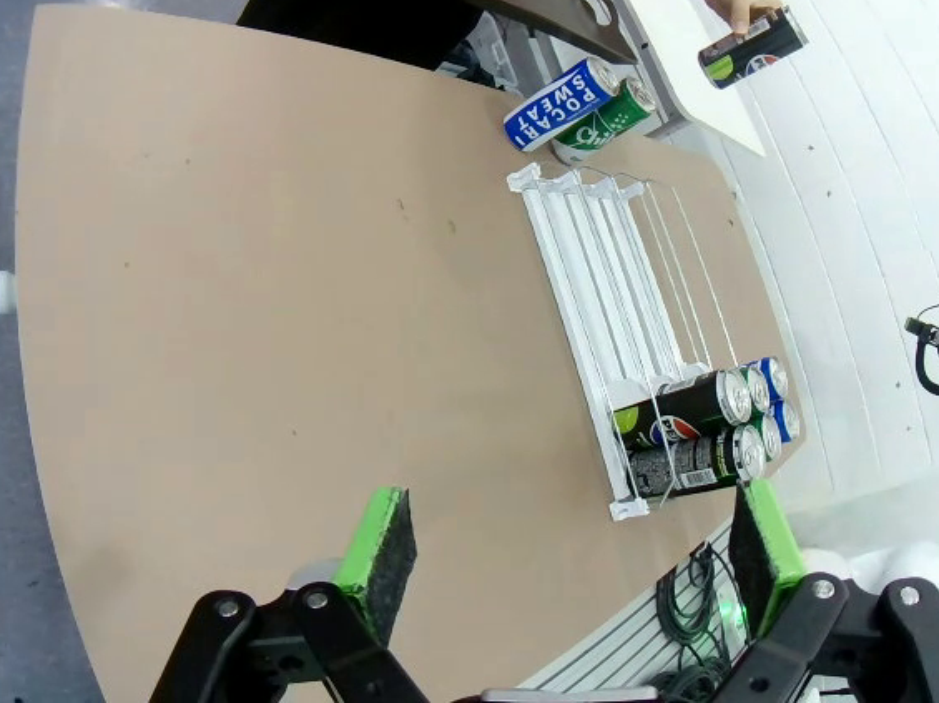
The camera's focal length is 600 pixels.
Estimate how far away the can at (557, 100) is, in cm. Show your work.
Physical size ≈ 4.7 cm
Edges: (547, 86), (572, 122)
Apparent size = √((572 − 547)² + (122 − 86)²) = 44 px
Depth = focal length × physical size / apparent size = 600 × 4.7 / 44 = 64.1 cm
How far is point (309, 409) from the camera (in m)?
0.401
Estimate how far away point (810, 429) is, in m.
1.904
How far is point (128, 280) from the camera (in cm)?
33.8
